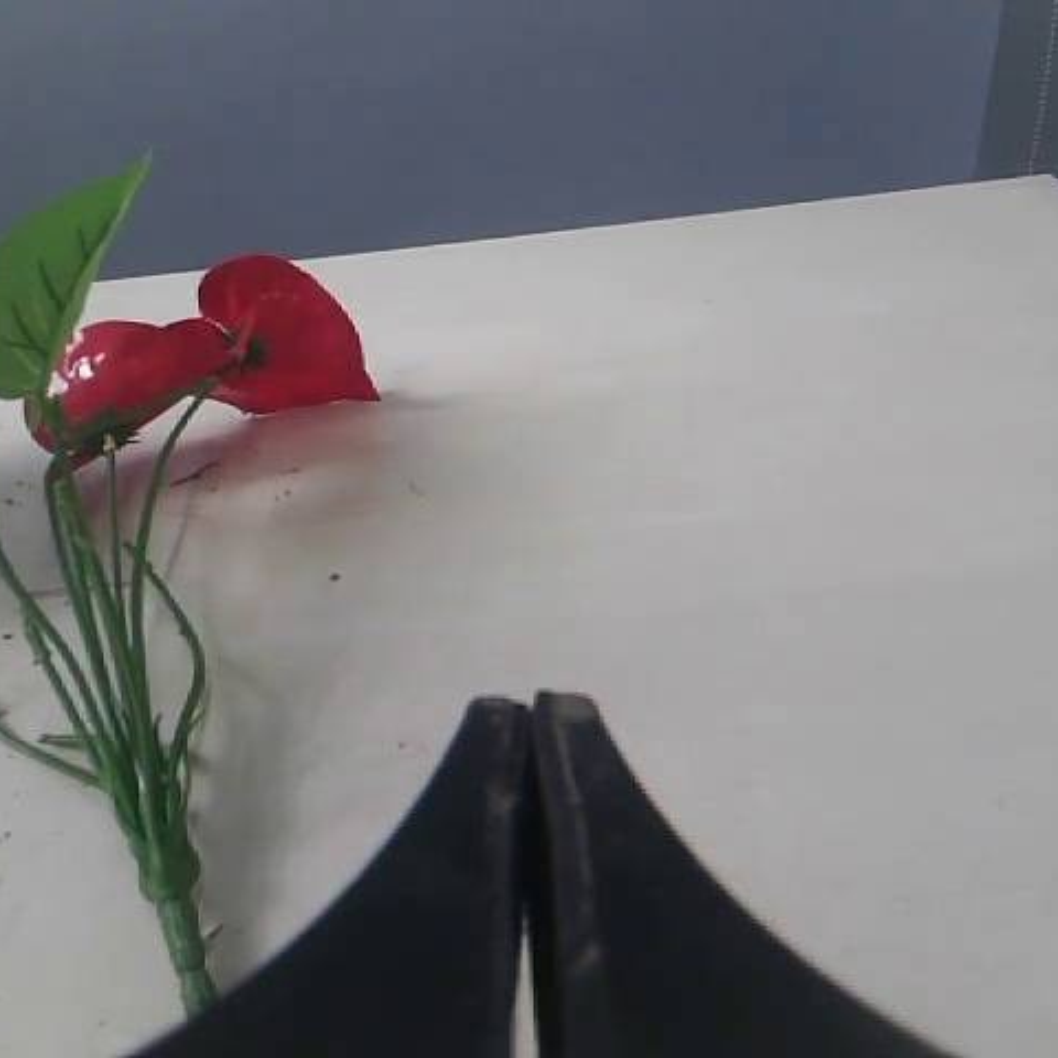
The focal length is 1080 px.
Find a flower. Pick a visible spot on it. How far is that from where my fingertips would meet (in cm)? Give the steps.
Where the fingertips would meet: at (531, 773), depth ≈ 12.0 cm
Flower: at (303, 353), depth ≈ 52.5 cm
Forward = object depth − fingertip depth = 52.5 − 12.0 = 40.5 cm
Right of the fingertips ≈ -11.2 cm
Down from the fingertips ≈ -9.5 cm
Distance = √(forward² + right² + down²) = √(40.5² + (-11.2)² + (-9.5)²) = 43.1 cm
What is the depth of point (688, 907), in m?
0.076
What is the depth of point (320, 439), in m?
0.538
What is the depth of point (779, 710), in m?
0.367
